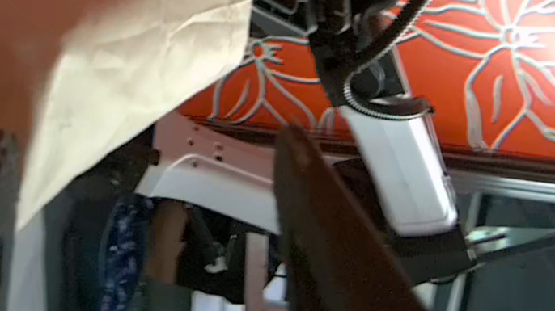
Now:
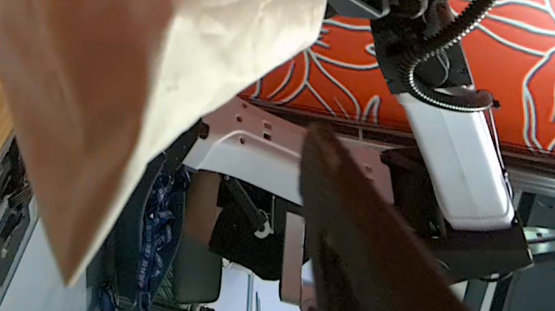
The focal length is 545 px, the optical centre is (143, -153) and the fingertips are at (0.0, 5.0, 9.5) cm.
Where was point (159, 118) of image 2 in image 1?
[50, 156]
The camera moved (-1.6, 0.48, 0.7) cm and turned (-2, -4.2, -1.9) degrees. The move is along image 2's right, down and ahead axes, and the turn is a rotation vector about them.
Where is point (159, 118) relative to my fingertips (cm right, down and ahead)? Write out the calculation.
Same point in image 1: (50, 156)
Lens distortion: small
With the camera's turn undone = (50, 156) rotated by (2, 4.2, 1.9) degrees = (82, 126)
Parallax in x = 82 - 159 = -77 px
Pixels from centre = 82 - 143 = -61 px
Depth = (focal length · move right - pixels from centre · move ahead) / parallax = (545 · (-1.6) - (-61) · 0.7) / (-77) = (-872 - (-42.7)) / (-77) = -829.3 / (-77) = 10.8 cm
Right of the camera ≈ 0.3 cm
Down from the camera ≈ 5.0 cm
From the fingertips = (right, down, depth) - fingertips = (0.3, 5.0, 10.8) - (0.0, 5.0, 9.5) = (0.3, 0.0, 1.3) cm
If I closed now, would that point be between the fingertips? maybe
